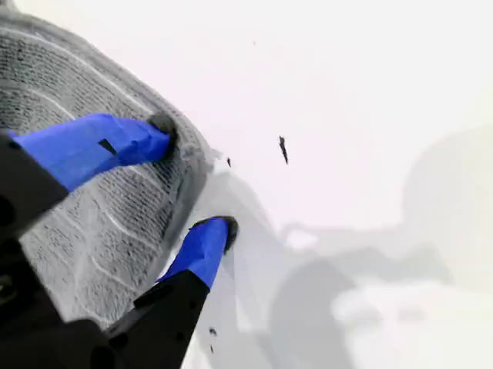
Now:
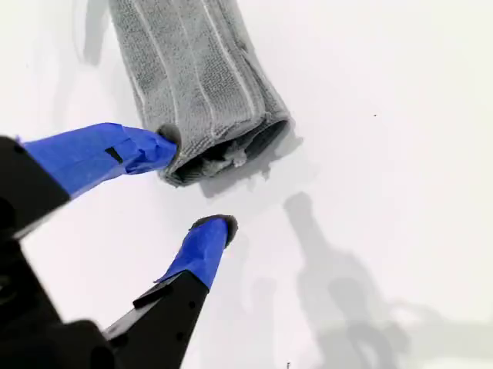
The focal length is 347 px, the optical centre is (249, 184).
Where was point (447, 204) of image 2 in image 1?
out of view
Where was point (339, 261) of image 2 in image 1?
out of view
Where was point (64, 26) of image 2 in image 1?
out of view
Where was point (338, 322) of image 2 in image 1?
out of view
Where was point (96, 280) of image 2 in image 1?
out of view
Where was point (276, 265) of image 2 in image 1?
out of view
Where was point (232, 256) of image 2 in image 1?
out of view
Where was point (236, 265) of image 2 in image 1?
out of view
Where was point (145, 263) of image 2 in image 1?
out of view
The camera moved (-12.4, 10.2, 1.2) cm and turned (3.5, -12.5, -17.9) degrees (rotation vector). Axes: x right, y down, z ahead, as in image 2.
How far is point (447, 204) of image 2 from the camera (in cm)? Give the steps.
Same point in image 1: out of view, so can't triangulate
Depth ≈ 16.2 cm
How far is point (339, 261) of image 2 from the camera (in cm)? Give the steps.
Same point in image 1: out of view, so can't triangulate
Depth ≈ 20.0 cm
